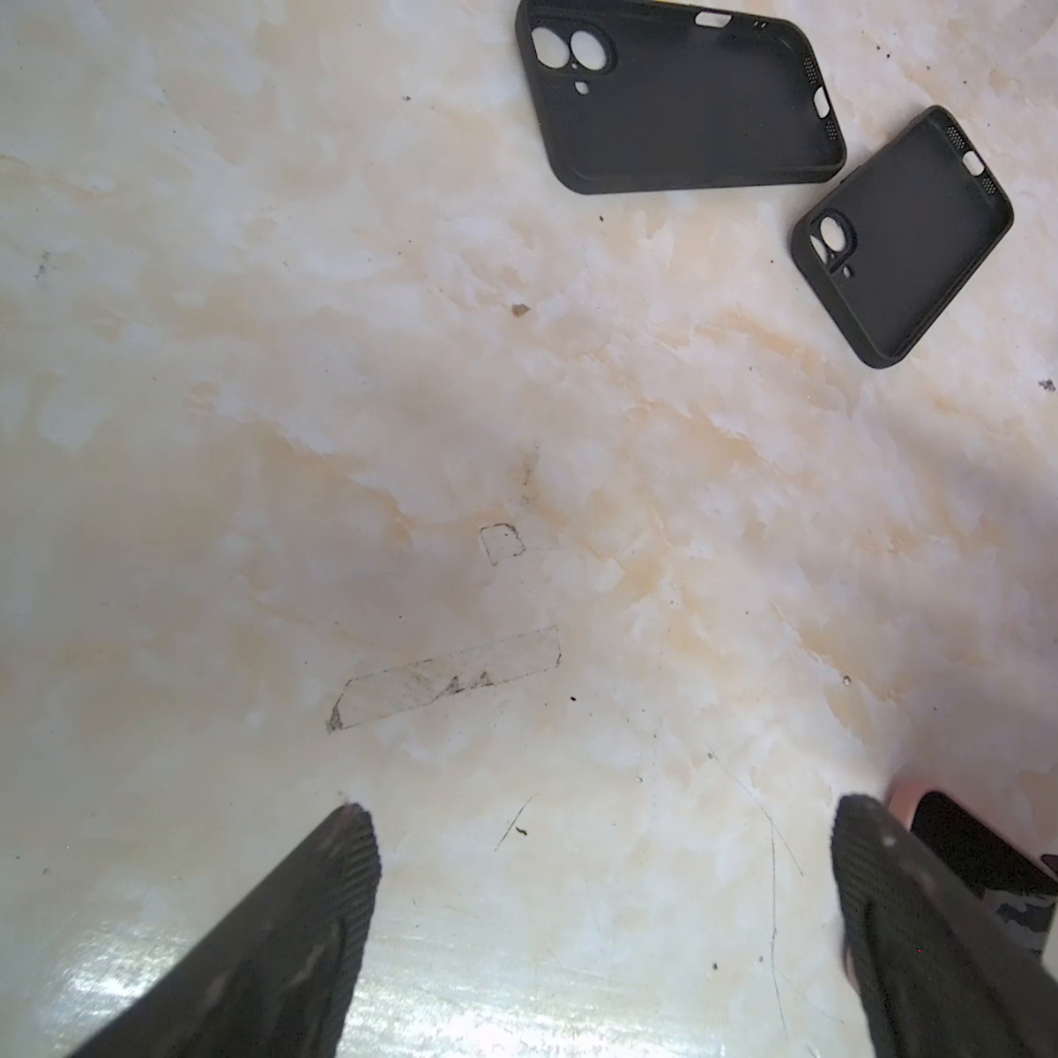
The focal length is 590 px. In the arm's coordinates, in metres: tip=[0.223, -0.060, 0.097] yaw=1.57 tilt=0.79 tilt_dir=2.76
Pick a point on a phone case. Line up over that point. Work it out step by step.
Phone case: pixel (700, 108)
Going straight down, the gripper lands at: (489, 765)
Error right in the image ≈ 0.079 m
Error up in the image ≈ 0.243 m
Image right, in the arm's axes = (cos(yaw), sin(yaw)) = (cos(1.57), sin(1.57)) = (0.001, 1.000)
Image up, in the arm's axes = (-sin(yaw), cos(yaw)) = (-1.000, 0.001)
Move = error right * image right + error up * image up = 0.079 * (0.001, 1.000) + 0.243 * (-1.000, 0.001) = (-0.243, 0.079) m
Goal = tip + move = (0.223, -0.060) + (-0.243, 0.079) = (-0.020, 0.019) m
Length of the move = sqrt((-0.243)^2 + 0.079^2) = 0.256 m
Lined up to begin with (within 0.02 m)? 0.256 >= 0.02, so no
